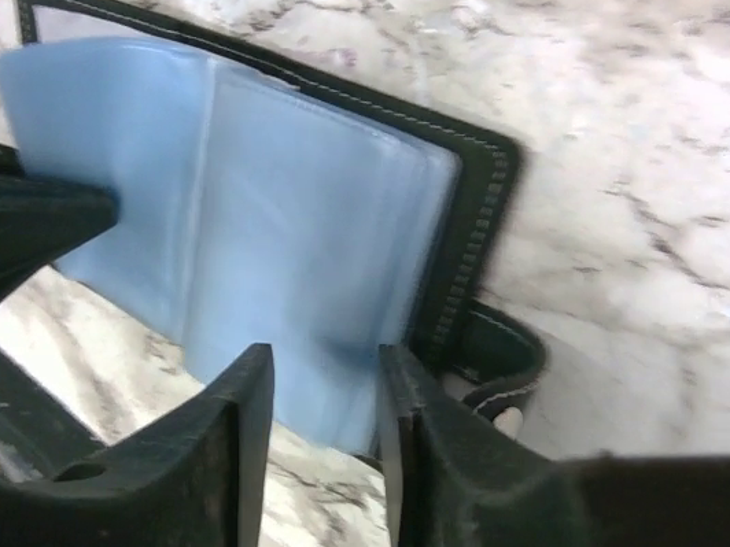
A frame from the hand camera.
### I need to know which is nearer the camera, the surface at (246, 454) or the surface at (74, 355). Reply in plain English.
Of the surface at (74, 355) and the surface at (246, 454), the one nearer the lens is the surface at (246, 454).

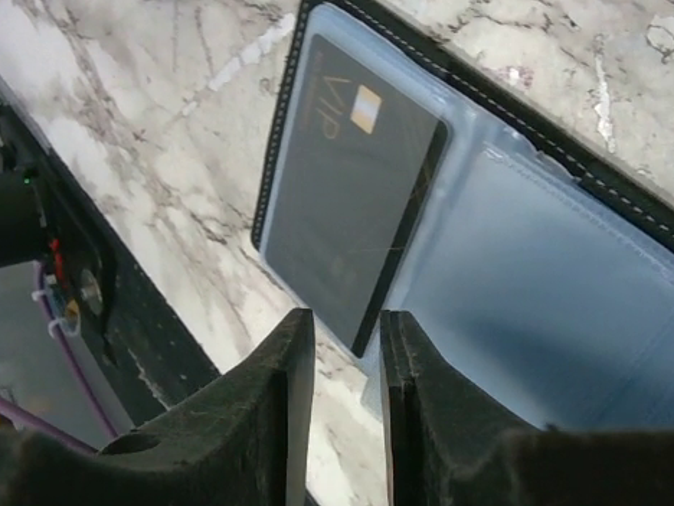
### I need to know which is nearer the camera, the surface at (130, 192) or the surface at (379, 304). Reply in plain English.
Of the surface at (379, 304) and the surface at (130, 192), the one nearer the lens is the surface at (379, 304).

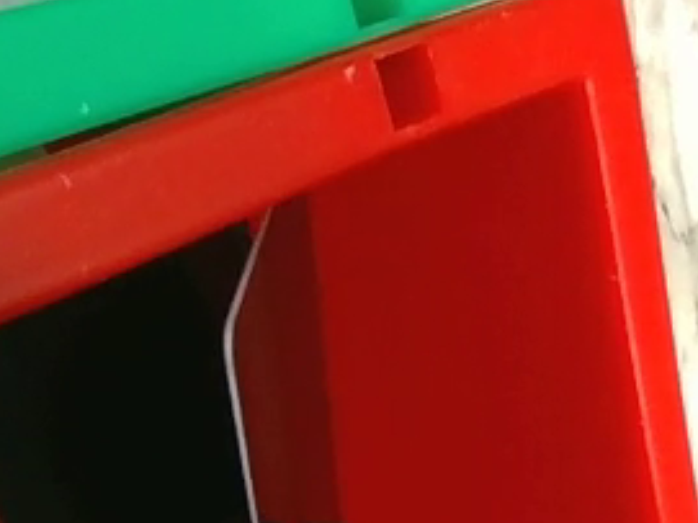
### I need to know which is nearer the camera, the surface at (462, 86) or the surface at (691, 498). Reply in plain English.
Of the surface at (691, 498) and the surface at (462, 86), the one nearer the lens is the surface at (462, 86).

